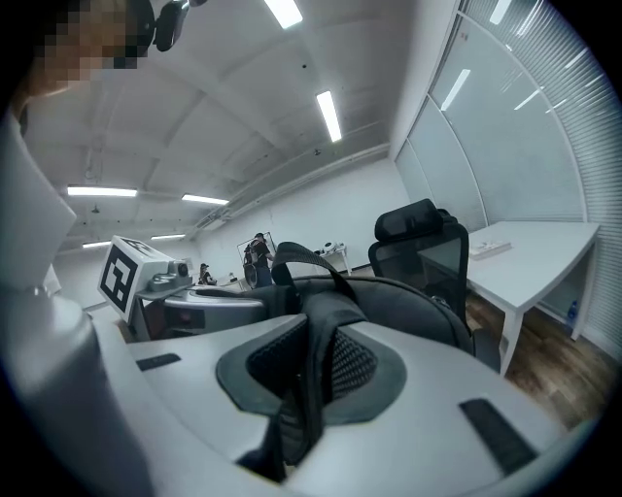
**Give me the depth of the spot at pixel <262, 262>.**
266.8 centimetres.

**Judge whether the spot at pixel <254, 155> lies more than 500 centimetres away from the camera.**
No.

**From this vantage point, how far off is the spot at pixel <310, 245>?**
390.6 centimetres.

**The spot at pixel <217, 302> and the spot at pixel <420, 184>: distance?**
325.1 centimetres.

